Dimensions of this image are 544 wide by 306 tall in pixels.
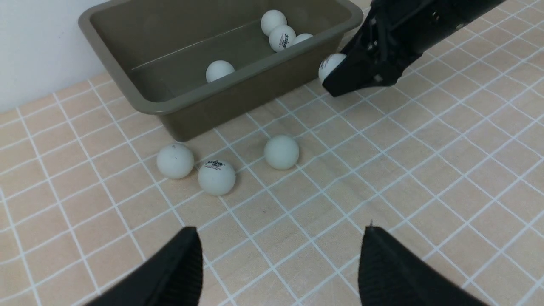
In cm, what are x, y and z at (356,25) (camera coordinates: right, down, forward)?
(10.2, -16.4, 47.8)

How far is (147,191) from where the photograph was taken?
1.416 feet

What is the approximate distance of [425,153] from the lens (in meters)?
0.46

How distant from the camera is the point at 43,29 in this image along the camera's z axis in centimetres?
48.3

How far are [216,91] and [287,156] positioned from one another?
105 mm

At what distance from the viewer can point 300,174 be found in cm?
44.5

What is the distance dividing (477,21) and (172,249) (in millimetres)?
696

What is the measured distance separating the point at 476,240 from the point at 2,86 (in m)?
0.59

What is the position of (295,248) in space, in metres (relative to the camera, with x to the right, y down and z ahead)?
(0.021, 0.091, 0.386)

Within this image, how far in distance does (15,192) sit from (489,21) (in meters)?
0.73

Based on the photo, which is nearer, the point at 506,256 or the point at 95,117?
the point at 506,256

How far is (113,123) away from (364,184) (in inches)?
12.81

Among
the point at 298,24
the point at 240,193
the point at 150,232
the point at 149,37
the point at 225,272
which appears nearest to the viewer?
the point at 225,272

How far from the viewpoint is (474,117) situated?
49.8 cm

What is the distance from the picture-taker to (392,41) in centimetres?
33.6

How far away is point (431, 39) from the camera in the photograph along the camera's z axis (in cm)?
32.6

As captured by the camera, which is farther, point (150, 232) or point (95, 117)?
point (95, 117)

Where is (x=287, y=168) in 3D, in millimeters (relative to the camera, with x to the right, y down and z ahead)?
(16, 13, 449)

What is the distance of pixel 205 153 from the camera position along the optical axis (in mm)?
465

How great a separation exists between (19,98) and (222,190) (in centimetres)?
32.9

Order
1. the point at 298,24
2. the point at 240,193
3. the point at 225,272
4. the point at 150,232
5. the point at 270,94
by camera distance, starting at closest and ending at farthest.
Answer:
the point at 225,272
the point at 150,232
the point at 240,193
the point at 270,94
the point at 298,24

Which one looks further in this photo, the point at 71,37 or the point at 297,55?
the point at 71,37

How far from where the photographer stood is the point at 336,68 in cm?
37.3
